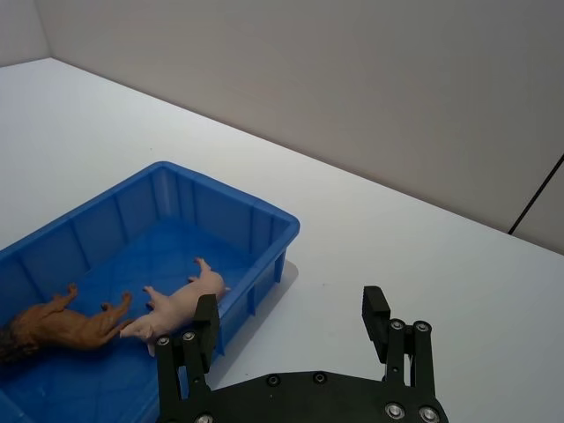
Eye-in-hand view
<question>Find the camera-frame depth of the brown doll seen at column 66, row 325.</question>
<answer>roughly 26.6cm</answer>
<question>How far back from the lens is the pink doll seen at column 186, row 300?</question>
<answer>roughly 30.0cm</answer>
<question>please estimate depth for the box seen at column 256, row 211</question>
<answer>roughly 34.2cm</answer>
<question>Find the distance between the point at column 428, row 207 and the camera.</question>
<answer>roughly 48.7cm</answer>
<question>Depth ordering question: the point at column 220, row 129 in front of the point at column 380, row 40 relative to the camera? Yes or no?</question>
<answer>no</answer>
